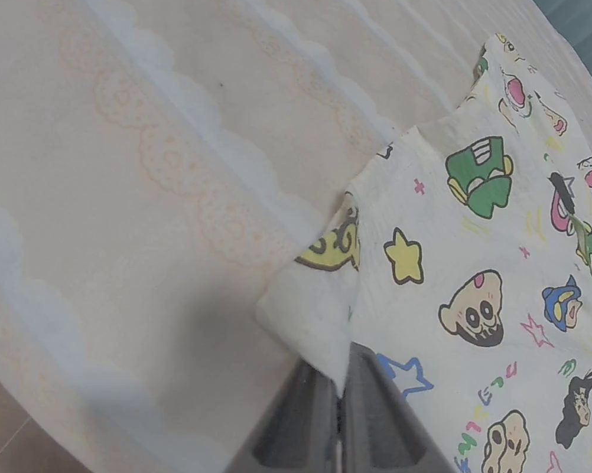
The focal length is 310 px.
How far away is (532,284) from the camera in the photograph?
0.469 ft

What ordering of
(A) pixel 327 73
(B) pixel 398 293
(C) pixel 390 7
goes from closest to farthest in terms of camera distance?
(B) pixel 398 293 < (A) pixel 327 73 < (C) pixel 390 7

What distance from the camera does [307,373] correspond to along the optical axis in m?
0.08

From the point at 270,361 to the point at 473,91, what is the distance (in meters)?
0.22

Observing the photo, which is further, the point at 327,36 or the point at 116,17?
the point at 327,36

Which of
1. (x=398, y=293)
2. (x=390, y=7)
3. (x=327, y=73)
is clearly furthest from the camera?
(x=390, y=7)

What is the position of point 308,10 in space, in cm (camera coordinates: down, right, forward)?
(-13.2, 0.4, 15.0)

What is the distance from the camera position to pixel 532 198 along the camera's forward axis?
161 mm

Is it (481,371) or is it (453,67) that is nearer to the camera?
(481,371)

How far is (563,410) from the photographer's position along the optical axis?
12.8cm

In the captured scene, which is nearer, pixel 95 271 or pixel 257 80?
pixel 95 271

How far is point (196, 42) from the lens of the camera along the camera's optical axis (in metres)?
0.11

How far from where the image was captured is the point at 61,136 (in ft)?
0.27

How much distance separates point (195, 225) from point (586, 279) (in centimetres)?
25.4

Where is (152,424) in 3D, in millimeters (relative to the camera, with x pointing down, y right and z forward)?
(53, -40, 76)

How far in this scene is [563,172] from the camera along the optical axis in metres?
0.21

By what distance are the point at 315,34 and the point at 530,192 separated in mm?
167

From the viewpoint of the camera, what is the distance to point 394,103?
152 millimetres

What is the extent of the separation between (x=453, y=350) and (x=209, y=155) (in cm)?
11.8

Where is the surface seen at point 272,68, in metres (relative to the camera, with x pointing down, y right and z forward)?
(-0.074, -0.012, 0.124)

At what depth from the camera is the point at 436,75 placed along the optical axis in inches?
7.21

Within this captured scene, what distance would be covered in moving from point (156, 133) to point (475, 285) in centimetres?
14.3

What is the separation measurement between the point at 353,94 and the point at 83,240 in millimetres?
130
